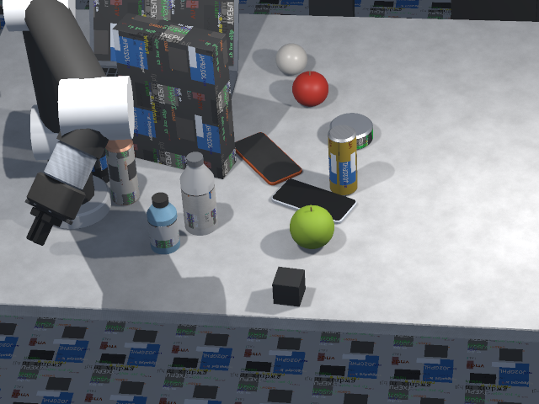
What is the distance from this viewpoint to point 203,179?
3157 millimetres

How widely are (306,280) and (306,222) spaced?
4.14 inches

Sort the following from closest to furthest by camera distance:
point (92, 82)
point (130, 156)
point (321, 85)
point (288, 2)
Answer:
1. point (92, 82)
2. point (130, 156)
3. point (321, 85)
4. point (288, 2)

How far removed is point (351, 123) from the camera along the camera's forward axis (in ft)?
11.198

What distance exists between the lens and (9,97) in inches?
141.82

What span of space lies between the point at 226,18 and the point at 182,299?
0.744 meters

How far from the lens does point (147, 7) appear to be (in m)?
3.610

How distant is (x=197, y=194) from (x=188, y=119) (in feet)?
0.636

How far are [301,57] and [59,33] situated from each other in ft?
2.717

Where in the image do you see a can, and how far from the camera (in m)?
[122, 172], 3.251 m

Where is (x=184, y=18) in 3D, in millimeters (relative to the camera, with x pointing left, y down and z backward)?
(175, -379, -3604)

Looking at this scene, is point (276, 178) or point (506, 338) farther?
point (276, 178)

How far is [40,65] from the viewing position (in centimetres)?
302.3

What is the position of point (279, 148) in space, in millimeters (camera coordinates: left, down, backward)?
(-19, -104, -3406)

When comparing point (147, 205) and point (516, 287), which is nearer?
point (516, 287)

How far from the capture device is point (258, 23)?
3766 mm

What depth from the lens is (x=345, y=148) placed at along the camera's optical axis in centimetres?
322.0

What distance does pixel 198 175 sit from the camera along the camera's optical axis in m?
3.153
